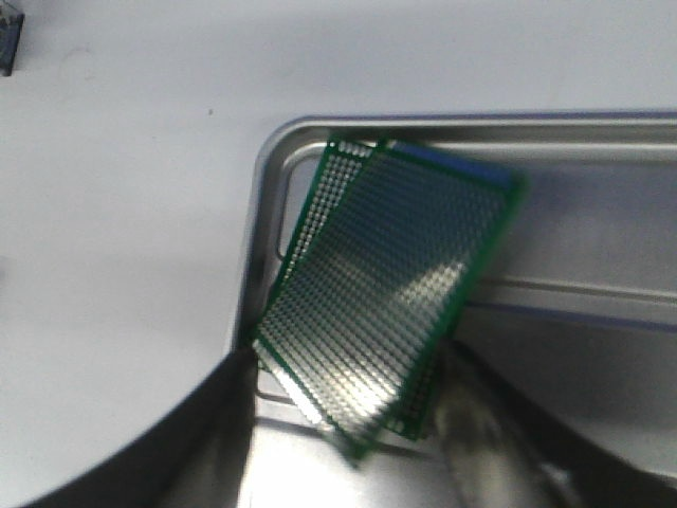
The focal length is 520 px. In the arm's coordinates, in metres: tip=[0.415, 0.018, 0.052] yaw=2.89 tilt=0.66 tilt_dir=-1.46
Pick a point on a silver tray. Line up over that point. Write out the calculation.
Silver tray: pixel (569, 314)
Going straight down, the gripper lands at: (382, 382)
Offset right in the picture ≈ 0.052 m
Offset up in the picture ≈ 0.018 m
Picture right, in the arm's axes = (cos(yaw), sin(yaw)) = (cos(2.89), sin(2.89)) = (-0.969, 0.249)
Picture up, in the arm's axes = (-sin(yaw), cos(yaw)) = (-0.249, -0.969)
Move = offset right × picture right + offset up × picture up = 0.052 × (-0.969, 0.249) + 0.018 × (-0.249, -0.969) = (-0.055, -0.004) m
Target = tip + move = (0.415, 0.018) + (-0.055, -0.004) = (0.360, 0.014) m
Distance to move = √((-0.055)² + (-0.004)²) = 0.055 m
Lined up before moving (within 0.02 m)? 0.055 ≥ 0.02, so no
